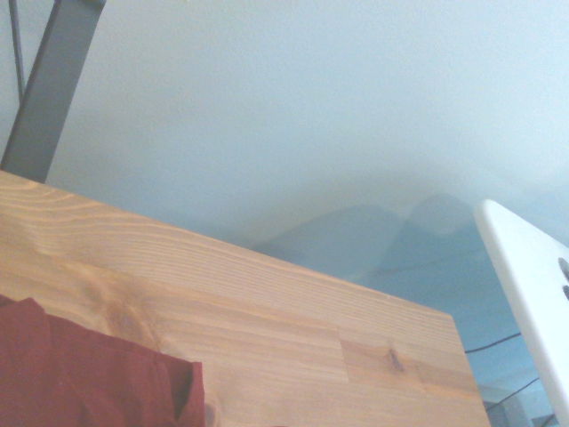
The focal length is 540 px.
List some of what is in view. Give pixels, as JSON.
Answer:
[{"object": "shorts", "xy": [90, 379]}, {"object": "table", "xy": [268, 303]}]

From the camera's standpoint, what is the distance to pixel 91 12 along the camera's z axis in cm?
39.7

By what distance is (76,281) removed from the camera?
0.29m

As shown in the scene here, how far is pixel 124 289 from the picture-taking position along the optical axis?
0.993 ft
